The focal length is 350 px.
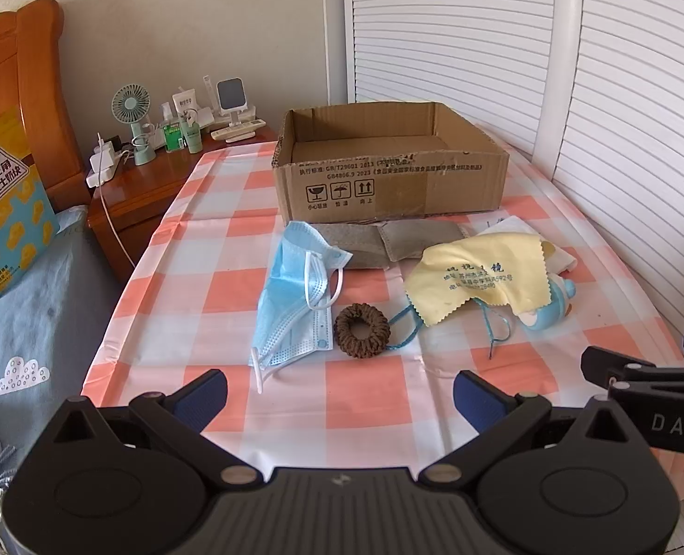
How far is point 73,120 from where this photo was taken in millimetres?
692

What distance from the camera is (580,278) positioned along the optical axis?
11.46 inches

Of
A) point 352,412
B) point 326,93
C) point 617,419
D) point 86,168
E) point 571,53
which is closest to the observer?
point 617,419

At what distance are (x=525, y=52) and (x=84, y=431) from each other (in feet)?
2.326

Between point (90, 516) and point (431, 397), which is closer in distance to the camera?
point (90, 516)

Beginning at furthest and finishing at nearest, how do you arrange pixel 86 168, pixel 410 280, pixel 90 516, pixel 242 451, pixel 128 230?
pixel 86 168 → pixel 128 230 → pixel 410 280 → pixel 242 451 → pixel 90 516

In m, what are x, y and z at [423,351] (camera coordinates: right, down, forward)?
(0.060, 0.054, 0.248)

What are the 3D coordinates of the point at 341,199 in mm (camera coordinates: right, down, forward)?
(0, -80, 350)

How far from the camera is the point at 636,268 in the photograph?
15.29 inches

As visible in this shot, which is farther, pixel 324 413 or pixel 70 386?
pixel 70 386

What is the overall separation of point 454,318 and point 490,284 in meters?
0.042

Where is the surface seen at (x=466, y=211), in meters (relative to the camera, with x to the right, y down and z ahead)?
(0.143, -0.077, 0.379)

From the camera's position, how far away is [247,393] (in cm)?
23.0

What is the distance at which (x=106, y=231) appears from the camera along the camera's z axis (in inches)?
23.29

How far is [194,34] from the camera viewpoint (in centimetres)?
74.5

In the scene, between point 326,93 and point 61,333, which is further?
point 326,93

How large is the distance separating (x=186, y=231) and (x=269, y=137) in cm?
47.2

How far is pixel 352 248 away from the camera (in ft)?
1.063

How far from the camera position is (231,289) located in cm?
31.2

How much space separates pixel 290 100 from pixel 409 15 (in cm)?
50.3

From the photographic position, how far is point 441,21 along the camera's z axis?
584mm

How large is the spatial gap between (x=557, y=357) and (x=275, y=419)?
217 millimetres

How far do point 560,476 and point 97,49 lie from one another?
1.134 m
